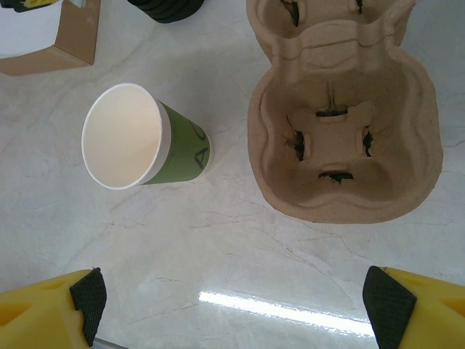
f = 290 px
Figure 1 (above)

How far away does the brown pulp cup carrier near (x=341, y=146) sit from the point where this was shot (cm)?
20.6 centimeters
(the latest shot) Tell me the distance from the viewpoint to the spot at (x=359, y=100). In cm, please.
20.1 centimeters
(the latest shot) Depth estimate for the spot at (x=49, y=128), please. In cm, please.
44.1 centimeters
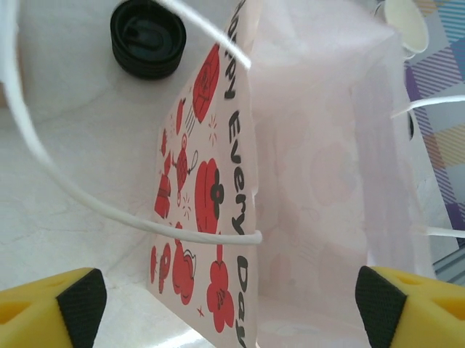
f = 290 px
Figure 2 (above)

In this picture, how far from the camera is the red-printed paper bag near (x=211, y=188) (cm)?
17.1 centimeters
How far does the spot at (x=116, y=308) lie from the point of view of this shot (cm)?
31.9 centimeters
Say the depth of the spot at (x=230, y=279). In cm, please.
14.6 centimeters
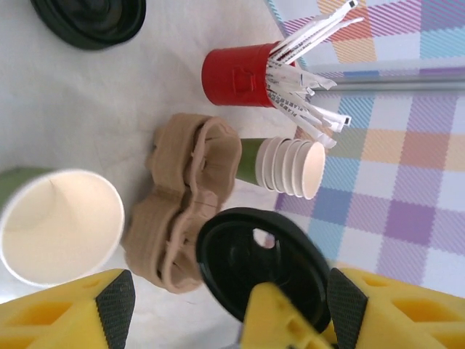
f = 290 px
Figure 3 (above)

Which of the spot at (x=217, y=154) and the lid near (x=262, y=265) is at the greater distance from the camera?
the spot at (x=217, y=154)
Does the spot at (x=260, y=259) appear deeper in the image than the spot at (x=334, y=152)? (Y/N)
N
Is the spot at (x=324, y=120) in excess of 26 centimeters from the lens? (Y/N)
Y
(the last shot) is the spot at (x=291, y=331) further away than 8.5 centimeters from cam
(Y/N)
Y
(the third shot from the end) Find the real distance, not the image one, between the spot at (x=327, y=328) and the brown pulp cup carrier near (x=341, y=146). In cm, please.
16.9 centimeters
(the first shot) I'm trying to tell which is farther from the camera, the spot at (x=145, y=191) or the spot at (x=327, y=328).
the spot at (x=145, y=191)
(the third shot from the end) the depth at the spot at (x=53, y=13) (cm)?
36.4 centimeters
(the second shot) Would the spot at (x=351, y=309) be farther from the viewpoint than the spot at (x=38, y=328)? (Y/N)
Y
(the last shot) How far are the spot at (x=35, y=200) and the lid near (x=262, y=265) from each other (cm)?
24.1 centimeters
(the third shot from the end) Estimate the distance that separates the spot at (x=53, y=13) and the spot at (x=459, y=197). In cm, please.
48.7 centimeters
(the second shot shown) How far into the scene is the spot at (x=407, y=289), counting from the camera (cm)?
7.2 centimeters
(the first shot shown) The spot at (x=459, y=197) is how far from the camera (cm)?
22.4 centimeters
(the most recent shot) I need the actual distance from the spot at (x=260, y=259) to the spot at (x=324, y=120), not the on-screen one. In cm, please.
23.1 centimeters
